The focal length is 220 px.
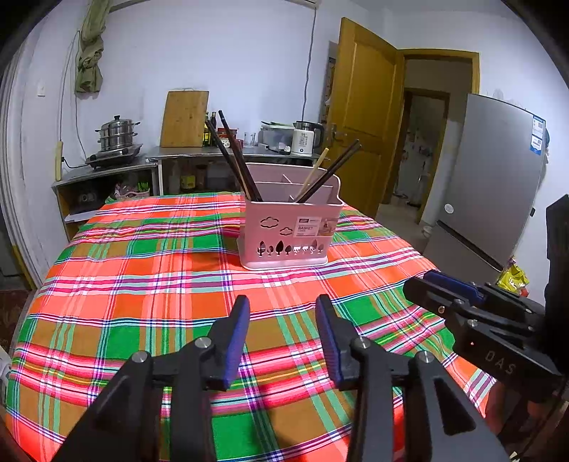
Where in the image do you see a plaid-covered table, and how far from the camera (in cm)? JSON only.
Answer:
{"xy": [142, 284], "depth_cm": 25.5}

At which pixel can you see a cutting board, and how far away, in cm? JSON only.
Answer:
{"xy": [184, 118], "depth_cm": 125.8}

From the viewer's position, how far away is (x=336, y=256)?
0.382 m

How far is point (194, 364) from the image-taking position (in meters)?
0.064

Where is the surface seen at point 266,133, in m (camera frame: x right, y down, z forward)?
(-0.106, -0.827, 1.480)

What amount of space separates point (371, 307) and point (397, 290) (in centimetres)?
7.2

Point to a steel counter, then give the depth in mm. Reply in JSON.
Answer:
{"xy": [199, 152], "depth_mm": 1146}

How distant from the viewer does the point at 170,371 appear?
0.062 m

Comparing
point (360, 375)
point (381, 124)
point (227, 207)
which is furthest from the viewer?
point (381, 124)

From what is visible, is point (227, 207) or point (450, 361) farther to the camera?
point (227, 207)

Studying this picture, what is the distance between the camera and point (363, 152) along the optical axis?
5.377 feet

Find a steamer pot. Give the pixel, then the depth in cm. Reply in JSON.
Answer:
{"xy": [118, 132], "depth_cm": 90.3}

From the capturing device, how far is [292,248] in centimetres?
33.1

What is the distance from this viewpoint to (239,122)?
1.478 m

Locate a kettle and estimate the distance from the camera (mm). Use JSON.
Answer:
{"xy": [305, 139], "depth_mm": 1299}

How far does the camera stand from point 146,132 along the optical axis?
1222 millimetres

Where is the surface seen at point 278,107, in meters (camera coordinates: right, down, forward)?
(-0.021, -1.106, 1.523)

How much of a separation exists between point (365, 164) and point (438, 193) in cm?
148.1

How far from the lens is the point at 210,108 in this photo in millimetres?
1332

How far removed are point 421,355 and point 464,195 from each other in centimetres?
117.4

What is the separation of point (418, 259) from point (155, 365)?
46.7 centimetres

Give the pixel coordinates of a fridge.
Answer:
(490,185)

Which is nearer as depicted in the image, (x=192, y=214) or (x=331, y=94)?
(x=192, y=214)
